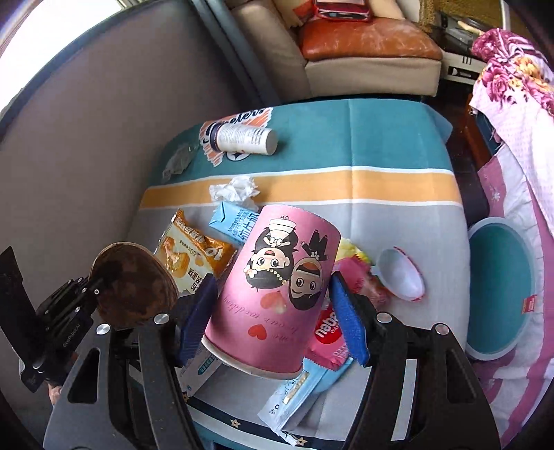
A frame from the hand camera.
### how wide would u say the paper cup at (x=277, y=287) is
Round it.
Around 0.05 metres.

